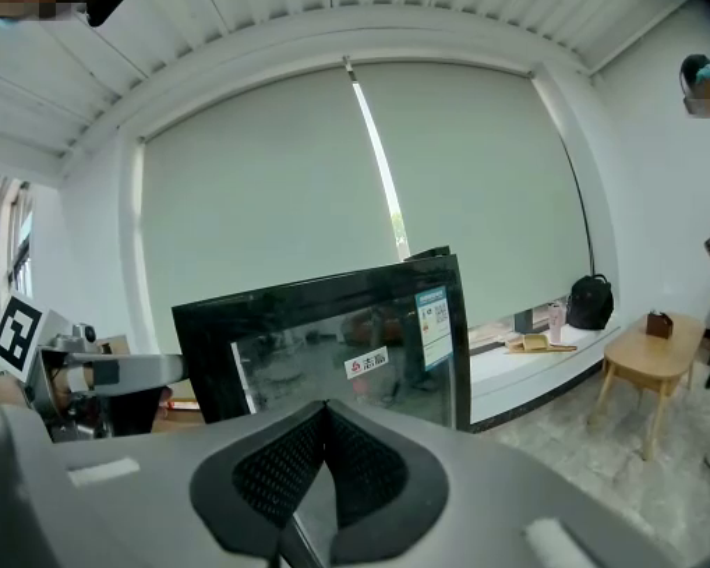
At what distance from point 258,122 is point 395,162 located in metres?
0.884

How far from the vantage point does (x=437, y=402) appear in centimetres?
26.3

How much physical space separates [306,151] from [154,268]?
47.95 inches

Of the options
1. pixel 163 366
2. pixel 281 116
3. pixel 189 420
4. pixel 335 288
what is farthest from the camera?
pixel 281 116

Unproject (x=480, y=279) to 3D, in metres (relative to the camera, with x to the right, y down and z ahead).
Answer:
(0.717, -0.031, 1.137)

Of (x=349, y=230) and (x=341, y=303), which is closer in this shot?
(x=341, y=303)

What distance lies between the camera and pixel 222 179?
41.76 inches

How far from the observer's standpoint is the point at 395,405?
8.90 inches

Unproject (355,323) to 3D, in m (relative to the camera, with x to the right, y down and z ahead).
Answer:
(0.000, 0.039, 0.208)

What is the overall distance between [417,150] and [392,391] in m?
1.301

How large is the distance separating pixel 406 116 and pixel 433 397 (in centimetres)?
145.6

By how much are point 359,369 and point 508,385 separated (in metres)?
1.273

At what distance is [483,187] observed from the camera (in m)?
1.129

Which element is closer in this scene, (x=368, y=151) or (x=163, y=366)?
(x=163, y=366)

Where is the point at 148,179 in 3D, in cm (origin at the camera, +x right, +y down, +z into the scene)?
(-144.1, -79.6, 102.0)

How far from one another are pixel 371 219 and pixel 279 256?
0.533 meters

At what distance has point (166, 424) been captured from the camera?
742 mm

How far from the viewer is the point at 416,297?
0.258 m

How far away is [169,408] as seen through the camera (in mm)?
893

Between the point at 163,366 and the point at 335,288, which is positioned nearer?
the point at 163,366

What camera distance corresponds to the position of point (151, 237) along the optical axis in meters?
1.020

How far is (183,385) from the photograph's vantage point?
29.84 inches

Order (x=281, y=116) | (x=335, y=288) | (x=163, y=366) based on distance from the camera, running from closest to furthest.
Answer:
(x=163, y=366), (x=335, y=288), (x=281, y=116)
